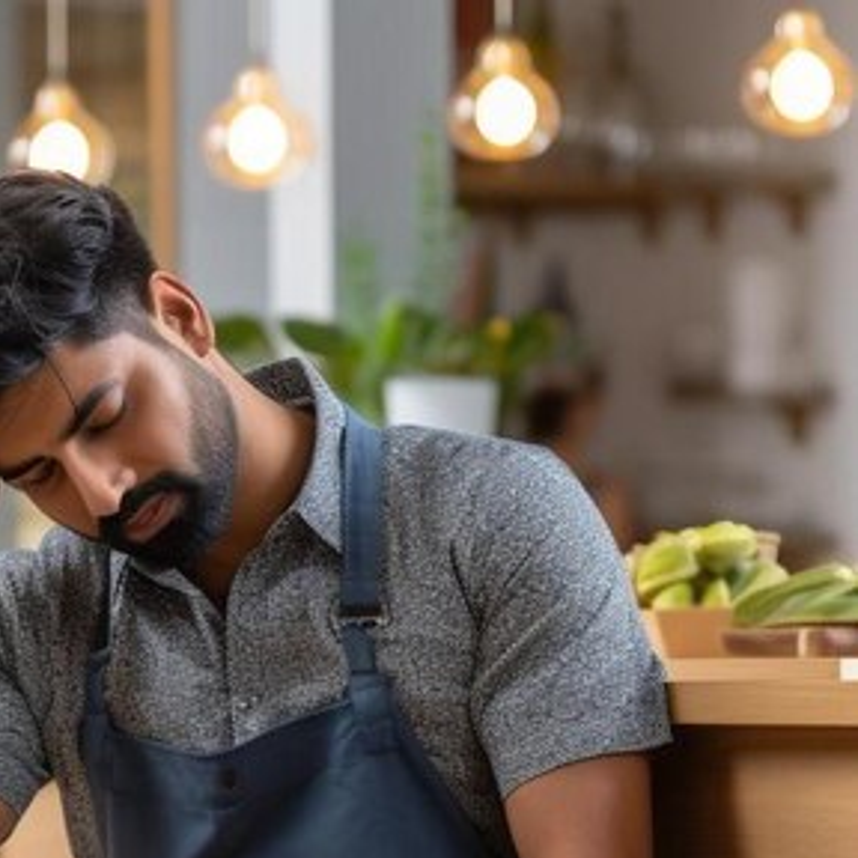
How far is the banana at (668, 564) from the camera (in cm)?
532.8
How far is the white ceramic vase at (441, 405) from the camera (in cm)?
729.4
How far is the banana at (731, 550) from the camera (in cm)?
530.3
